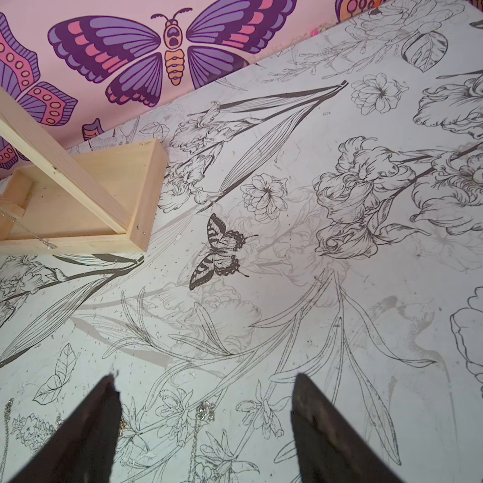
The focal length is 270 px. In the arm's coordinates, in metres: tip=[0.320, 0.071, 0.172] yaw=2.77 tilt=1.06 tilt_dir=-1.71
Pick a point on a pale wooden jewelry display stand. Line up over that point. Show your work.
Pale wooden jewelry display stand: at (84, 200)
Spot straight below the gripper: (278, 406)
Offset right in the image ~ -0.156 m
Offset up in the image ~ 0.169 m
Image right, in the arm's axes = (cos(yaw), sin(yaw)) = (cos(2.77), sin(2.77)) = (-0.932, 0.363)
Image up, in the arm's axes = (-sin(yaw), cos(yaw)) = (-0.363, -0.932)
Move = offset right * image right + offset up * image up = -0.156 * (-0.932, 0.363) + 0.169 * (-0.363, -0.932) = (0.084, -0.214) m
Target = tip + move = (0.320, 0.071) + (0.084, -0.214) = (0.404, -0.143) m
Length of the move = sqrt(0.084**2 + (-0.214)**2) = 0.230 m
Lined up before the move (within 0.02 m)? 0.230 >= 0.02, so no
